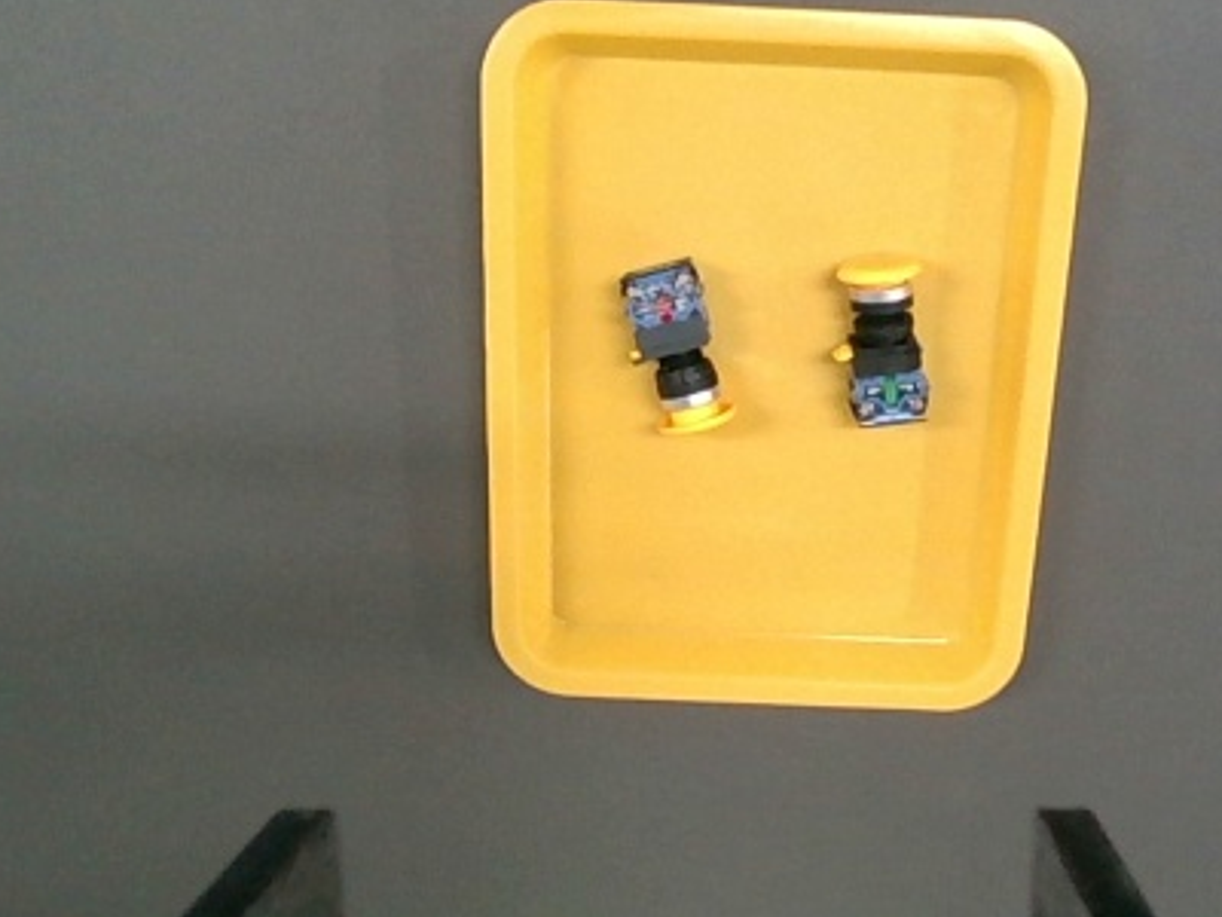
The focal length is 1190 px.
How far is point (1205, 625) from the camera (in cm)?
61.2
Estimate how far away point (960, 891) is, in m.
0.660
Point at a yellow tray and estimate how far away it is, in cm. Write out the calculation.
Pixel: (789, 554)
Edge pixels: (758, 702), (787, 9)
Span in pixels = √((787 - 758)² + (702 - 9)²) = 694 px
True span ≈ 33.2 cm
Depth = focal length × true span / span in pixels = 1190 × 33.2 / 694 = 56.9 cm
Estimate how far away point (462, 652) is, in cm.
62.4
